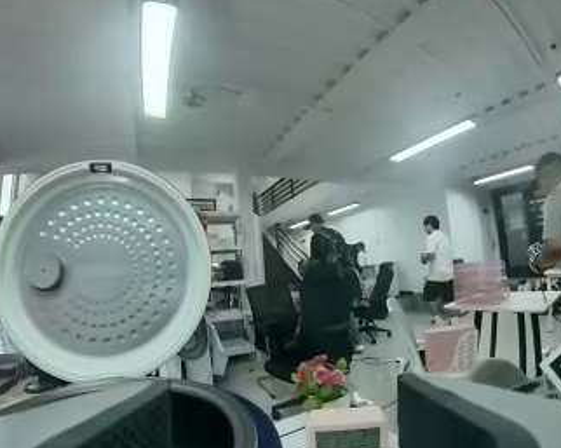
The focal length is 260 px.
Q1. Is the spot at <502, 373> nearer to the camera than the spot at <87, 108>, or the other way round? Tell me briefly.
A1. That's the spot at <502, 373>.

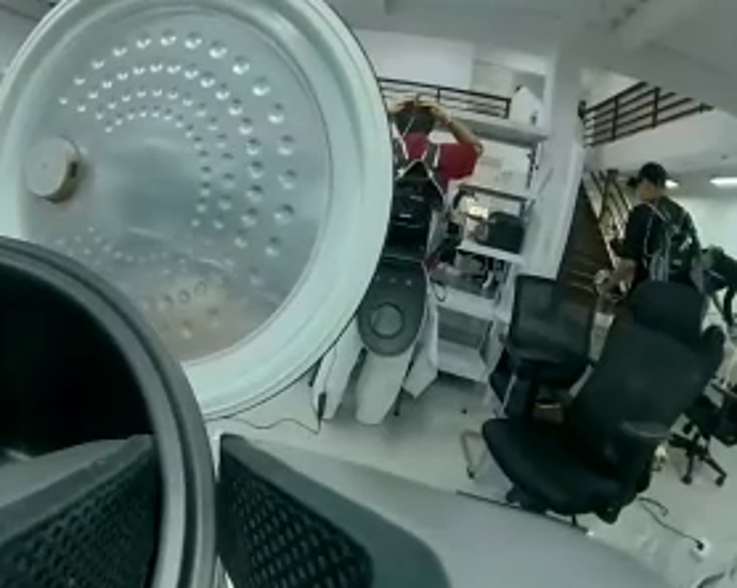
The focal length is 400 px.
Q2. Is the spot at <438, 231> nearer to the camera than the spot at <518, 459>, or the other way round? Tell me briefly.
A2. That's the spot at <518, 459>.

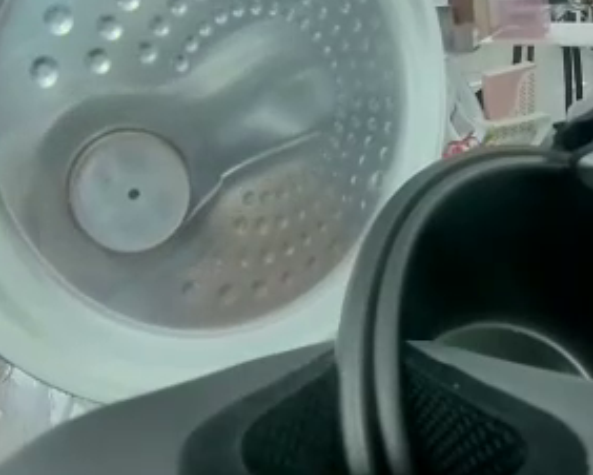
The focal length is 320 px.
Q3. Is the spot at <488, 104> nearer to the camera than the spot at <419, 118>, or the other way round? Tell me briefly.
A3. That's the spot at <419, 118>.

